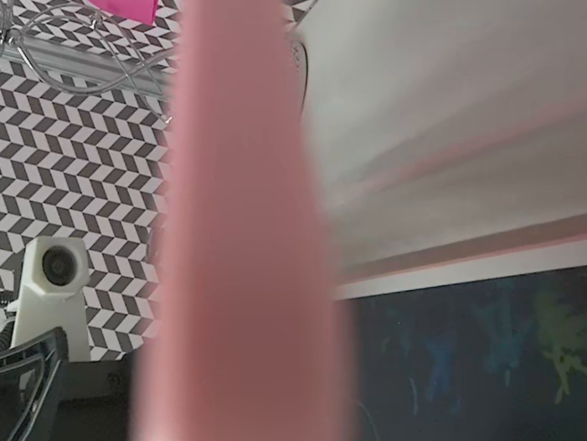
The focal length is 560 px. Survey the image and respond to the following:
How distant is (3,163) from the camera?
0.749m

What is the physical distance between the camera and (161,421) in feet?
0.291

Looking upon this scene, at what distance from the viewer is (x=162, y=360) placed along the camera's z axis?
0.288 ft

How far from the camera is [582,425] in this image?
0.232 meters

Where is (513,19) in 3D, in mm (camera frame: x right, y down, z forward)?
(102, -95, 315)

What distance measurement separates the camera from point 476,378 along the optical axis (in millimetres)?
277

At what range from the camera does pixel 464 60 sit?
343 millimetres

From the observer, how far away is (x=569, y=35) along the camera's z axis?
28.6cm

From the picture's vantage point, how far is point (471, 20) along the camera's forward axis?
342mm

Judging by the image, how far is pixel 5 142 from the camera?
755 mm
